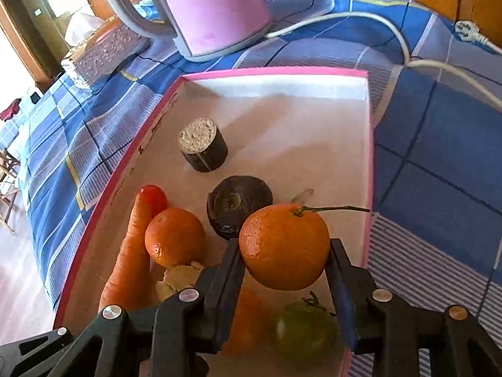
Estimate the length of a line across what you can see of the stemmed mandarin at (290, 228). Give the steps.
Real size ~ 3.4 cm
Edge pixels: (263, 207), (328, 257)
Size in pixels = sqrt((328 - 263)**2 + (257 - 207)**2) = 82 px
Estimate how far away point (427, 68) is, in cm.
20.4
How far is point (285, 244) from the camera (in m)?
0.096
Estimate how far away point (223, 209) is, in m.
0.155
